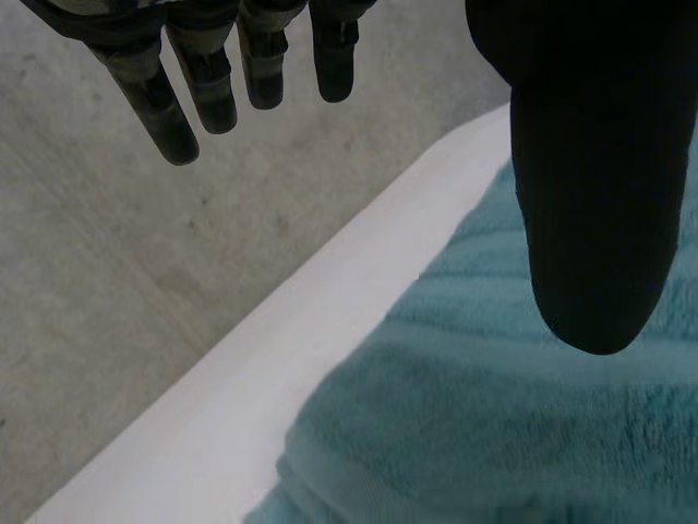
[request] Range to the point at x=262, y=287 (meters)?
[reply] approximately 0.652 meters
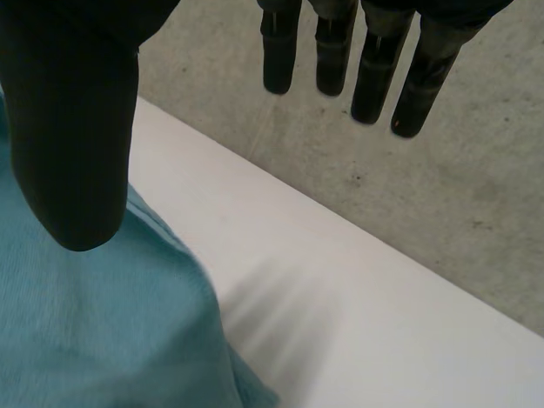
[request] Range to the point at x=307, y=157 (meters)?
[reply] approximately 0.640 meters
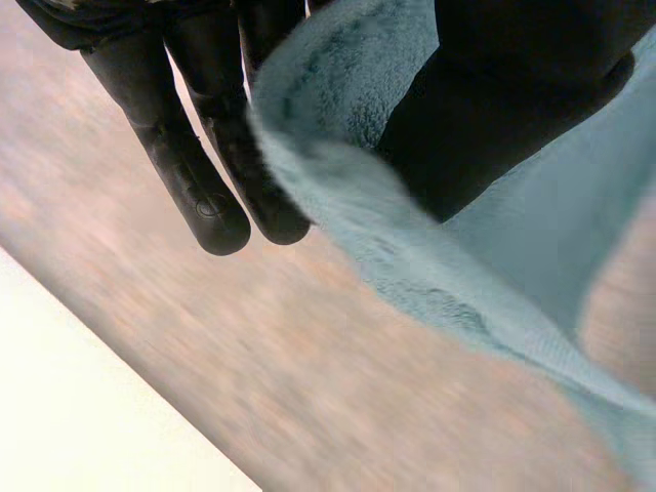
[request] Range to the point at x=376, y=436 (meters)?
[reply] approximately 0.494 meters
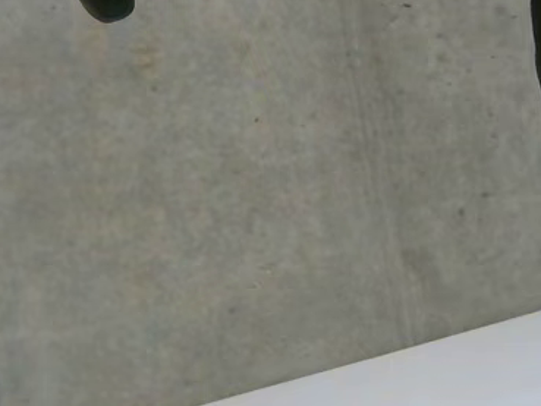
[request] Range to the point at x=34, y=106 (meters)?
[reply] approximately 0.665 meters
